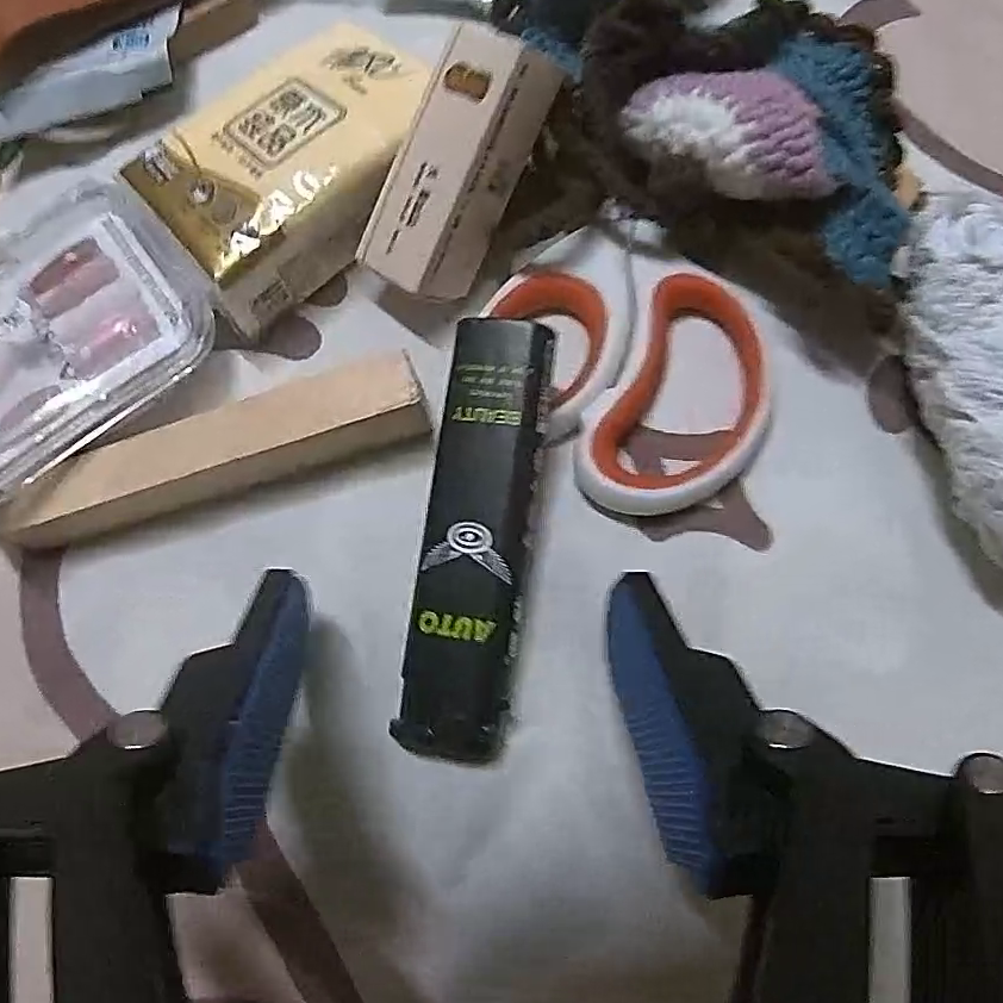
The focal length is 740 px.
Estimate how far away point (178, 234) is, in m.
0.146
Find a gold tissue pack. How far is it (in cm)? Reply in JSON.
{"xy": [276, 180], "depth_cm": 14.7}
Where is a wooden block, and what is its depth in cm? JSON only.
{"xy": [229, 454], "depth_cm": 13.5}
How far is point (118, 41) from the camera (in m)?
0.185
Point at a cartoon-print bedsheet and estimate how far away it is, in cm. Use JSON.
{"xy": [891, 672], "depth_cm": 11.6}
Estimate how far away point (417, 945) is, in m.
0.107
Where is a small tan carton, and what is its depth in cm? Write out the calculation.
Location: (455, 168)
Endpoints: (406, 140), (514, 188)
Apparent size = √((514 − 406)² + (188 − 140)²) = 118 px
Real size ≈ 2.4 cm
Depth = focal length × real size ÷ apparent size = 740 × 2.4 ÷ 118 = 15.1 cm
